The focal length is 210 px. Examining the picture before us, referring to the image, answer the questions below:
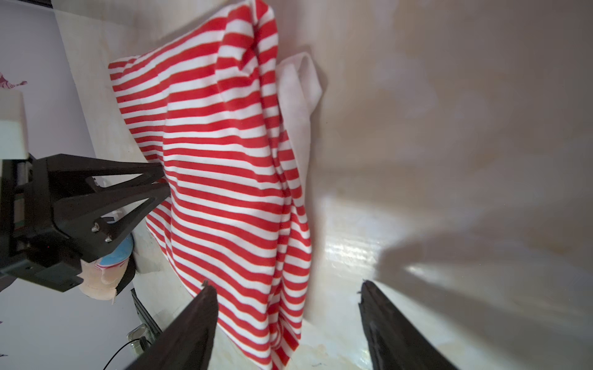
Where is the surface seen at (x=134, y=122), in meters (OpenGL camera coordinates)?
(-0.155, 0.052, -0.206)

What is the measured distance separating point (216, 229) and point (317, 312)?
0.084 m

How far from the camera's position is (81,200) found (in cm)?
16.7

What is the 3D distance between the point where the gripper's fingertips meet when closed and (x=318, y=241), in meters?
0.035

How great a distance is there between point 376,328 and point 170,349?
0.075 meters

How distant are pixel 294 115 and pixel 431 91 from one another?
5.4 centimetres

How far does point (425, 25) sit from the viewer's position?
0.070 meters

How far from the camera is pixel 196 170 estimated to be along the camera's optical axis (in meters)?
0.146

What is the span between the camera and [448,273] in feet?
0.270

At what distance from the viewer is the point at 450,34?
0.067 metres

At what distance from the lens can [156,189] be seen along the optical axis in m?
0.204

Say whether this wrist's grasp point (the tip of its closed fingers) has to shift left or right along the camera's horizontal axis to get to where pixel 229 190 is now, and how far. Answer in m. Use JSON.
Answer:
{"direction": "left", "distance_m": 0.039}

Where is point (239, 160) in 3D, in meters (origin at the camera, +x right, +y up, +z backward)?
(-0.030, 0.011, -0.125)

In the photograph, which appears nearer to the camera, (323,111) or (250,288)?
(323,111)

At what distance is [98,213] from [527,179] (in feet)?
0.839

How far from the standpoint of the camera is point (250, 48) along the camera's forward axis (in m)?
0.096

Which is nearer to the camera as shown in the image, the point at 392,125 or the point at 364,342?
the point at 392,125

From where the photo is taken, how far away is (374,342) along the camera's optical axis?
3.42 inches

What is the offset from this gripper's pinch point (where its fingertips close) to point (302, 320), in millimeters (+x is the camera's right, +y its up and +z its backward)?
(8, -42, -51)

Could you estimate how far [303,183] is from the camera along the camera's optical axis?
0.360ft

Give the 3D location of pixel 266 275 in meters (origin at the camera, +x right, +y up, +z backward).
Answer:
(-0.014, -0.052, -0.120)

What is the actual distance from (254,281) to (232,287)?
0.87 inches

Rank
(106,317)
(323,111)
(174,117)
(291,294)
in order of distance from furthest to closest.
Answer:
(106,317)
(174,117)
(291,294)
(323,111)

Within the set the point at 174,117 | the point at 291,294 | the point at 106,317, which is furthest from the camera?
the point at 106,317

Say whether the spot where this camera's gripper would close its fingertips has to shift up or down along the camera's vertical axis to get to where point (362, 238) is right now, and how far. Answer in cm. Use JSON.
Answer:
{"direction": "up", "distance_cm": 2.3}

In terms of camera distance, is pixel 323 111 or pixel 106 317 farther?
pixel 106 317
